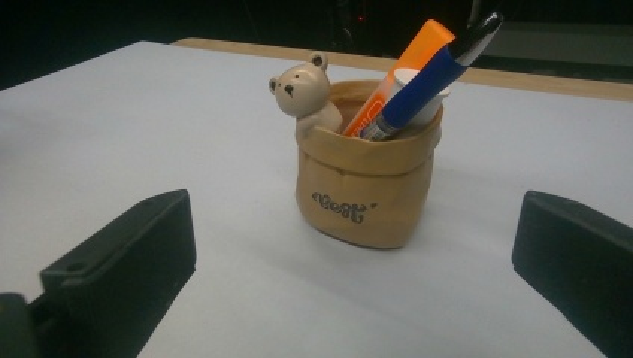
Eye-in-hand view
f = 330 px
### Distance from camera to the orange marker at (396, 70): does it exceed 7.9 centimeters? Yes or no?
Yes

### From where the camera stands, is the blue pen at (417, 88) or point (545, 55) closer?
blue pen at (417, 88)

### Give me the direct distance from the pen holder at (365, 187) to point (262, 96). [cm]
25.7

